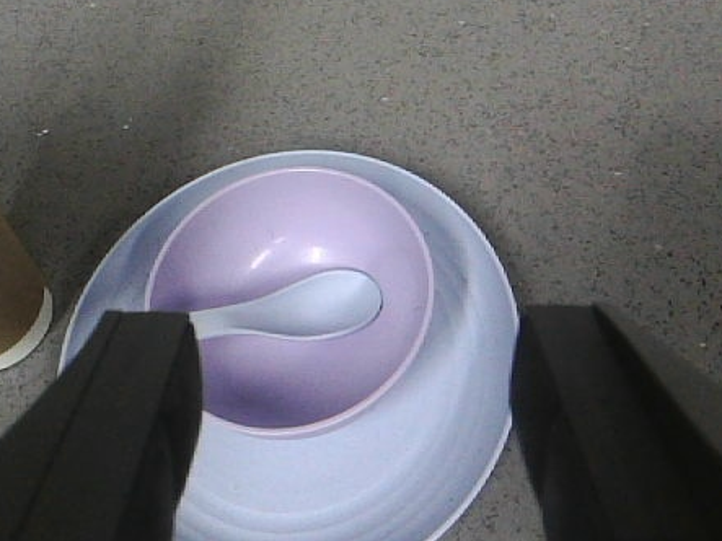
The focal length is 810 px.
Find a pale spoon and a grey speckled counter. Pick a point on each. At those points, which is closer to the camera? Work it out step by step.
Pale spoon: pixel (307, 308), depth ≈ 41.5 cm
Grey speckled counter: pixel (484, 15), depth ≈ 54.0 cm
Compare the depths: 41.5 < 54.0
Answer: pale spoon
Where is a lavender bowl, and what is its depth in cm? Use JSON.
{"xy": [323, 217], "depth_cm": 41.9}
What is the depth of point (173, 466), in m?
0.098
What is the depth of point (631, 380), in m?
0.098
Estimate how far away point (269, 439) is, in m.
0.380
